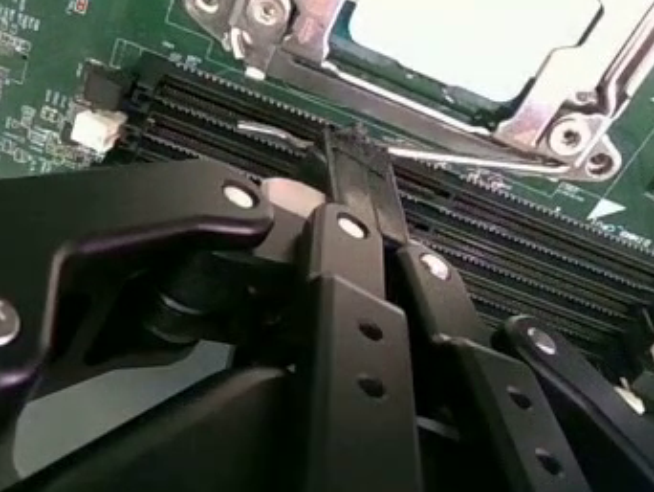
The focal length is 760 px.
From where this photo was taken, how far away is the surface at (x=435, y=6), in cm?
Around 14.6 cm
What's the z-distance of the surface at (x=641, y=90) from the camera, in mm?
Around 163 mm
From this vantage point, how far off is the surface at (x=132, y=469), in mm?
Around 71 mm
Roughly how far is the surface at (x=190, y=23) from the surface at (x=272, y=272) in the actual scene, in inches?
Around 2.8 in
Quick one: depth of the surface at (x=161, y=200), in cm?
Around 10.5 cm
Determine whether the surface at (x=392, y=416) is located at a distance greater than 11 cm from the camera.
No
